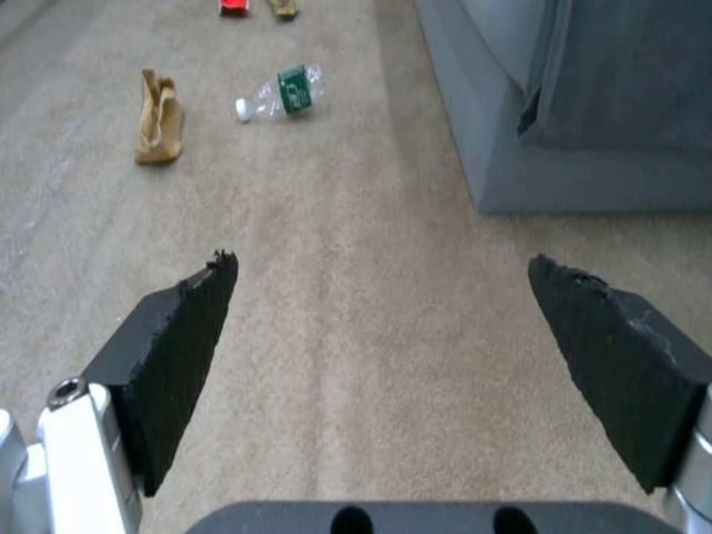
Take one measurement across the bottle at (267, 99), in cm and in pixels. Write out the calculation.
Physical size ≈ 17.6 cm
Edge pixels: (237, 111), (323, 80)
Size in the image = √((323 - 237)² + (111 - 80)²) = 91 px
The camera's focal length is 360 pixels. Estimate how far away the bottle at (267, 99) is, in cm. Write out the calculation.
Depth = focal length × physical size / size in the image = 360 × 17.6 / 91 = 69.6 cm
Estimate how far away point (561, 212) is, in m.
0.57
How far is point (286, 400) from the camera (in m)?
0.41
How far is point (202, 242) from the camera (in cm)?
54.9
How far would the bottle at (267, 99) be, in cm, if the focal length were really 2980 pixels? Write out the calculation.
Depth = focal length × physical size / size in the image = 2980 × 17.6 / 91 = 576.4 cm
